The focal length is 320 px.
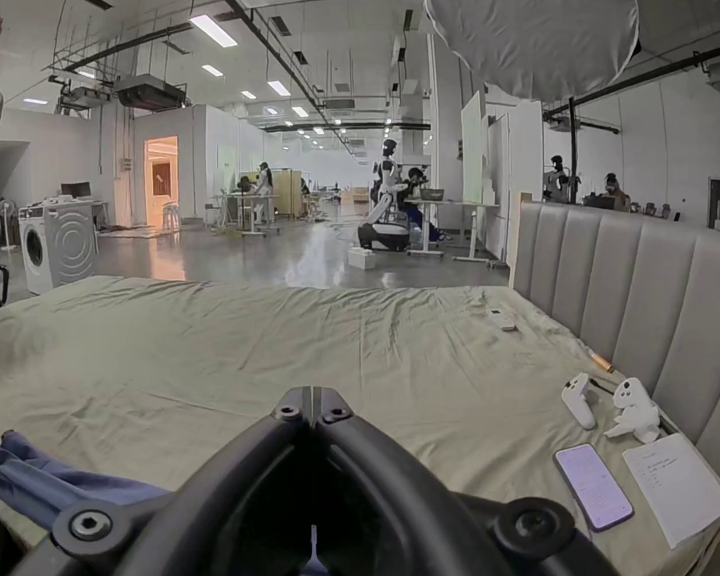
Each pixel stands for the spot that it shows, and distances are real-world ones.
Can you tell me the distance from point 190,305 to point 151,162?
25.153ft

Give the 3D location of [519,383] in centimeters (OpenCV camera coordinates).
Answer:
(34.0, 20.5, 62.6)

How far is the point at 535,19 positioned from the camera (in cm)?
78.3

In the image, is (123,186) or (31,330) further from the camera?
(123,186)

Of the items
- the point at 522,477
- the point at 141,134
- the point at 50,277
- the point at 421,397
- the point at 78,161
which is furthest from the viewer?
the point at 141,134

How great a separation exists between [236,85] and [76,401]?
28.324ft

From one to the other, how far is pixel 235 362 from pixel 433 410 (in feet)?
1.42

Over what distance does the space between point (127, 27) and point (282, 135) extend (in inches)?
186.96

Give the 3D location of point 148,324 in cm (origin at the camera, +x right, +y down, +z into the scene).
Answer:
(-61.2, 12.2, 80.7)

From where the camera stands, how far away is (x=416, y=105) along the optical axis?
6.89 meters

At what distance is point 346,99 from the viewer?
7266mm

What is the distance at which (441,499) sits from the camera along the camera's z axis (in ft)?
0.20

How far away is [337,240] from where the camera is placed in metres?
5.29

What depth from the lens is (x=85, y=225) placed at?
2167 mm

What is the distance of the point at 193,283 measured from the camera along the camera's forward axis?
3.982 ft

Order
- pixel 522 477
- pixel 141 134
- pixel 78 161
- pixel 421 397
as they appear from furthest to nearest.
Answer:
pixel 141 134, pixel 78 161, pixel 421 397, pixel 522 477

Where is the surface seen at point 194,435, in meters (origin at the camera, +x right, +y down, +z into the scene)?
(-0.256, 0.246, 0.445)

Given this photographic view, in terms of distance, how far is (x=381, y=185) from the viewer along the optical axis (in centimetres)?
427.4

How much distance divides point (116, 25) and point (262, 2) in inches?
196.80

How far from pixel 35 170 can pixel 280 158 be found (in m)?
5.82

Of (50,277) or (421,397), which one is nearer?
(421,397)

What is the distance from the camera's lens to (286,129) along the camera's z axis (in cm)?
705.8
